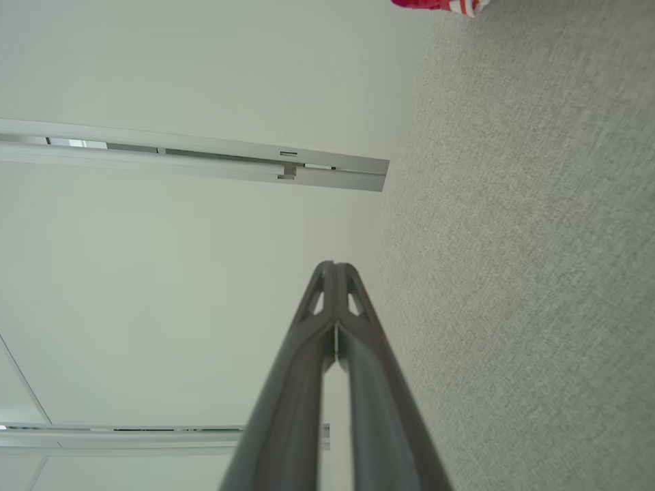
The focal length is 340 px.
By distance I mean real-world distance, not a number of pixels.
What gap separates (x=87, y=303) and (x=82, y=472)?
0.632 meters

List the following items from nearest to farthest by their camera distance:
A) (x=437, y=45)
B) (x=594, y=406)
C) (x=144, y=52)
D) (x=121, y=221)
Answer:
1. (x=594, y=406)
2. (x=437, y=45)
3. (x=144, y=52)
4. (x=121, y=221)

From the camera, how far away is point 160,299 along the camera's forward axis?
818 mm

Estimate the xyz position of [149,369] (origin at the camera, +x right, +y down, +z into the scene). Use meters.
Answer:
(-0.498, 0.348, 0.932)

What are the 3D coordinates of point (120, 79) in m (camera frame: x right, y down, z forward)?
(-0.376, -0.303, 0.599)

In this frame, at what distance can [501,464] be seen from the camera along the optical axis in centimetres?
18.1

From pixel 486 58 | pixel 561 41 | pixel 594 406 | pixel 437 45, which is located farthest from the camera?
pixel 437 45

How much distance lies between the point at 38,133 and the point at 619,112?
2.697ft

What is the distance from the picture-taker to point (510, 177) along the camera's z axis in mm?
185

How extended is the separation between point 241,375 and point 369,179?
68.8cm

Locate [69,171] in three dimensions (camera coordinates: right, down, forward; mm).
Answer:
(-503, -145, 641)

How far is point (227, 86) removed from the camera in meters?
0.624

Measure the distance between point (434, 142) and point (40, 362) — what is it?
1.122m

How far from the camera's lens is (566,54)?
153 mm

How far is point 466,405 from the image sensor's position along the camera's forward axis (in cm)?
21.2

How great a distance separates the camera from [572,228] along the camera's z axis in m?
0.146

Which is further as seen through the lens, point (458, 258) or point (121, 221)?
point (121, 221)

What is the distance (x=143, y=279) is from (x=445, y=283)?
0.750m

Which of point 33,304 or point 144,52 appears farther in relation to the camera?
point 33,304

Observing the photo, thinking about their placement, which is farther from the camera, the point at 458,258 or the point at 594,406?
the point at 458,258

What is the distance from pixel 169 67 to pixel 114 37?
9.6cm

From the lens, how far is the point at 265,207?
0.741 meters

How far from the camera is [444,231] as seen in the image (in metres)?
0.250
